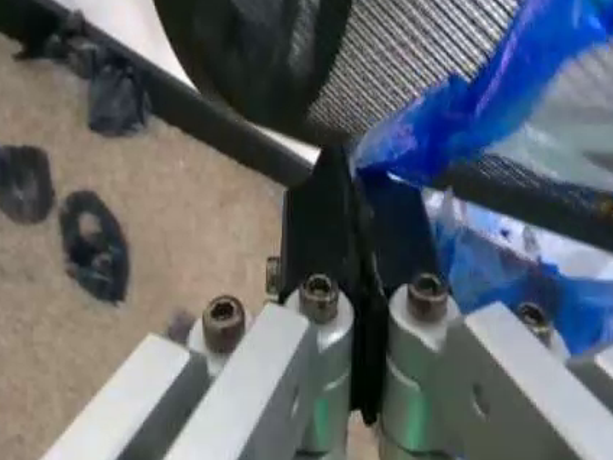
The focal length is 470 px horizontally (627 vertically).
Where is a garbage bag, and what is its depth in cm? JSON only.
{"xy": [94, 243], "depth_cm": 43.2}
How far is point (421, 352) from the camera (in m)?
0.084
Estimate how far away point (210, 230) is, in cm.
55.4
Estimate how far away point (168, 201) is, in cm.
52.1
